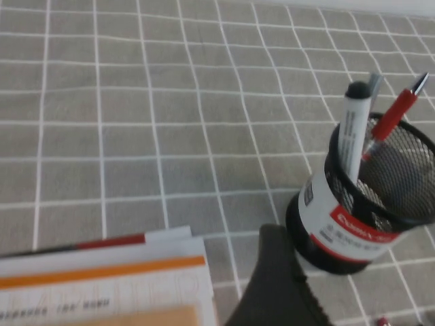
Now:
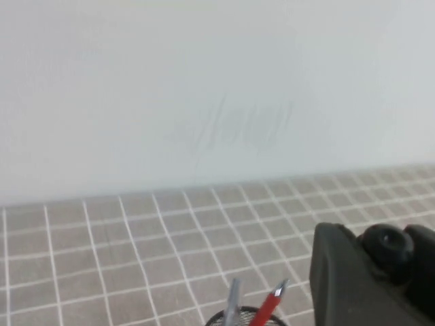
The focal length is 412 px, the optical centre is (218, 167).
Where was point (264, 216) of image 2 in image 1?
[375, 49]
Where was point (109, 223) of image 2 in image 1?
[202, 23]
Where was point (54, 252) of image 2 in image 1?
[145, 40]
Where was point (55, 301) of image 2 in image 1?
[146, 86]
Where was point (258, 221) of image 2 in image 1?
[368, 53]
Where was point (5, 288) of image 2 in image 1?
[94, 64]
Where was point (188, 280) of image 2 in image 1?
[285, 96]
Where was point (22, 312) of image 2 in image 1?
[113, 89]
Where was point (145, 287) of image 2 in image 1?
[239, 93]
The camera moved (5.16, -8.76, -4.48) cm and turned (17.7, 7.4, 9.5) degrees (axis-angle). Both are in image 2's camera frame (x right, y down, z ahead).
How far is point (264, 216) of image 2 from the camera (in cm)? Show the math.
In image 1: (375, 49)
Lens distortion: small
Without the rotation = (375, 49) rotated by (-17.7, -7.4, -9.5) degrees = (301, 163)
Shift in y = 163 - 216 = -53 px
Pixels from centre = 163 - 167 = -4 px
Depth = (focal length * move down - pixels from centre * move ahead) / shift = (412 * (-8.76) - (-4) * (-4.48)) / (-53) = (-3609.12 - 17.92) / (-53) = -3627.04 / (-53) = 68.4 cm
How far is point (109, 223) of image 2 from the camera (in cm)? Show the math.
In image 1: (202, 23)
Lens distortion: small
Without the rotation = (202, 23) rotated by (-17.7, -7.4, -9.5) degrees = (138, 163)
Shift in y = 163 - 223 = -60 px
Pixels from centre = 163 - 167 = -4 px
Depth = (focal length * move down - pixels from centre * move ahead) / shift = (412 * (-8.76) - (-4) * (-4.48)) / (-60) = (-3609.12 - 17.92) / (-60) = -3627.04 / (-60) = 60.5 cm
